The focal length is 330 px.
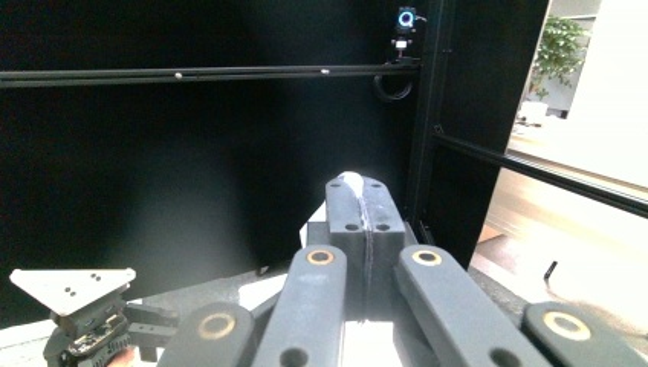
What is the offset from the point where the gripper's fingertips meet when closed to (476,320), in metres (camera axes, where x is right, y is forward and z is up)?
(0.016, -0.059, -0.016)

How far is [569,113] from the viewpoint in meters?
3.95

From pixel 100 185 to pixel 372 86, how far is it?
112.9 cm

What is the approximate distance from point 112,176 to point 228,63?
567 mm

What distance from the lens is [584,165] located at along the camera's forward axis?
47.10 inches

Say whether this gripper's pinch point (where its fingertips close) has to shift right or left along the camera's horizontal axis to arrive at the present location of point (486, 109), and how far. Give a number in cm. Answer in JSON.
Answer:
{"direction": "right", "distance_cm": 61.7}

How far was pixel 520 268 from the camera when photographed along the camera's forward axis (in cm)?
180.8

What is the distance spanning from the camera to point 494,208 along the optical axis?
5.619ft

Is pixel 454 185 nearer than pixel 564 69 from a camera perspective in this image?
Yes

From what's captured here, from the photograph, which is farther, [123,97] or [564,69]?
[564,69]

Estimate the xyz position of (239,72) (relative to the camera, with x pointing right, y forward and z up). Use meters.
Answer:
(-0.298, 1.173, 0.390)

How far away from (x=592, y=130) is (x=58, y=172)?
2257 mm

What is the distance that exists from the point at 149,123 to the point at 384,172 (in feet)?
3.47

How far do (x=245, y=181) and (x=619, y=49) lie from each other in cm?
425.3

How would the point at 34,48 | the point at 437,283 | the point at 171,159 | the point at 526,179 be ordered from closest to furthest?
1. the point at 437,283
2. the point at 34,48
3. the point at 171,159
4. the point at 526,179

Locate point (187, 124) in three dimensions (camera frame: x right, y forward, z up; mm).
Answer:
(-490, 1191, 210)

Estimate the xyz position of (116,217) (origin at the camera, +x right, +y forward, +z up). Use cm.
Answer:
(-74.9, 119.7, -12.7)

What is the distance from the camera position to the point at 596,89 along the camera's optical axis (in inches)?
144.96

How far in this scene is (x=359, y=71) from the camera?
1392mm

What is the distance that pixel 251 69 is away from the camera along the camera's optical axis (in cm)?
119.0

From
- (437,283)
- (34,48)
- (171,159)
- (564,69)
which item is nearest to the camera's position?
(437,283)

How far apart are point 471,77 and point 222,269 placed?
131.6 centimetres

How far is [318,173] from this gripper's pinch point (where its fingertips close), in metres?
1.40

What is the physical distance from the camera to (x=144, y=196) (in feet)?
3.98

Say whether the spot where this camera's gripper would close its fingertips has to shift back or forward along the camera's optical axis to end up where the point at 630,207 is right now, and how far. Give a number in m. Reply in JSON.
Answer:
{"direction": "forward", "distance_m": 0.778}

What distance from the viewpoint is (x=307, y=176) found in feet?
4.88

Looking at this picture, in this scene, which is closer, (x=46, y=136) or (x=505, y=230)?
(x=46, y=136)
